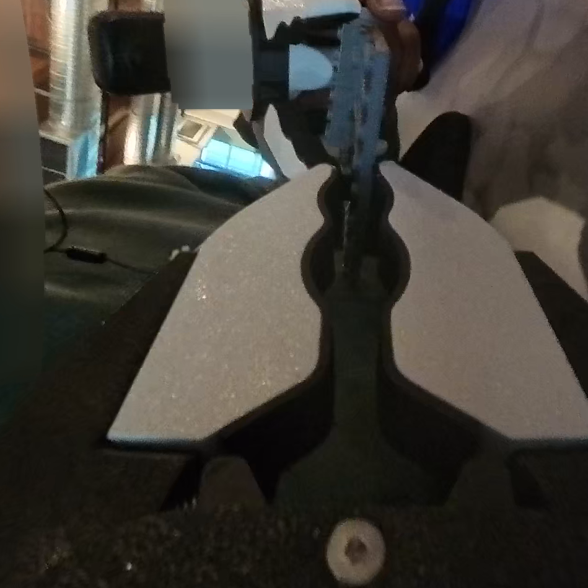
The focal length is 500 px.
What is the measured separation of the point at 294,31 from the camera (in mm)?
217

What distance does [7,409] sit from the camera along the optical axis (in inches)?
9.95

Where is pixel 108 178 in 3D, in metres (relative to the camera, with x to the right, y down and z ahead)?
(-0.143, -0.095, 0.400)

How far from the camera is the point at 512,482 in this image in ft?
0.209

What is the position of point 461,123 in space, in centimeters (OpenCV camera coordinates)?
(12.3, -12.6, 33.8)

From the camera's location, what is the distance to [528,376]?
7.1 cm

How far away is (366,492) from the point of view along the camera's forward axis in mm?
232

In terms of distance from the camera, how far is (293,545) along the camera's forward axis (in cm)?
5.6

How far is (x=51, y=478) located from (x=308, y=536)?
0.033m

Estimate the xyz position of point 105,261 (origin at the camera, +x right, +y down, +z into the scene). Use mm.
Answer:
(-115, -25, 329)

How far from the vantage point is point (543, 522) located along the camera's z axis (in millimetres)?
54

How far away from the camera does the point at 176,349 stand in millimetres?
81

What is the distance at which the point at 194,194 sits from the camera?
38.7cm
